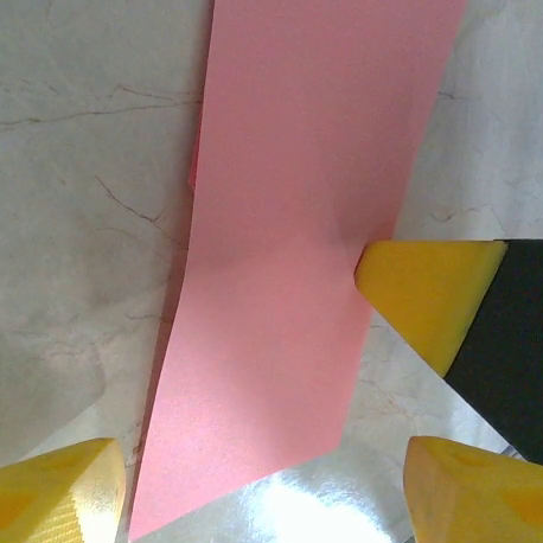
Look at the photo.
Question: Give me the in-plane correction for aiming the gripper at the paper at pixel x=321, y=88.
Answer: right 1.6 cm; up 6.6 cm

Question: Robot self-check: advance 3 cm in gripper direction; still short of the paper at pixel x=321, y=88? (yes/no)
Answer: yes

